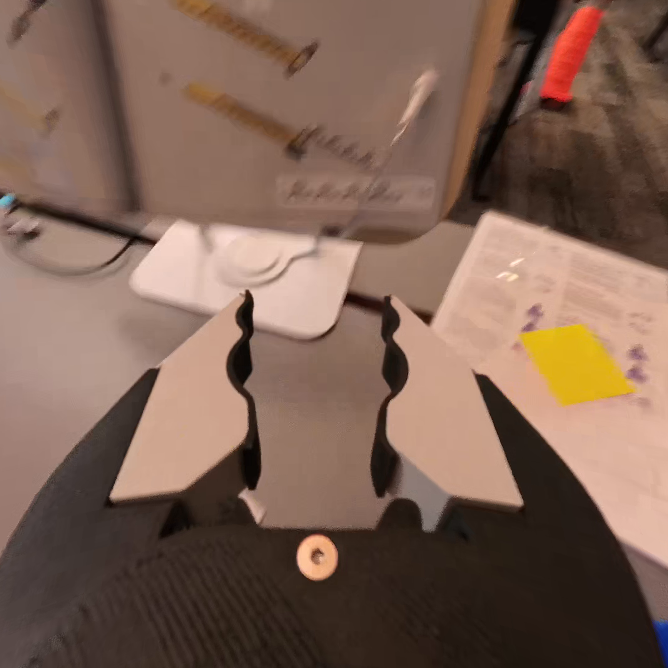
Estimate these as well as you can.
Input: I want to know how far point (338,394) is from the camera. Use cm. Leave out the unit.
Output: 30.2
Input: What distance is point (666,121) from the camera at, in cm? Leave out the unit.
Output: 220.2
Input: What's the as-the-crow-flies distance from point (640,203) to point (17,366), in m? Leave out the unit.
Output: 2.348
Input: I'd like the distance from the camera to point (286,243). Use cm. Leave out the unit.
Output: 39.0
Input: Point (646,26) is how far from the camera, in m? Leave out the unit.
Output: 3.292
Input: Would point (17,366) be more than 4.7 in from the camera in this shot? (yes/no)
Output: Yes.
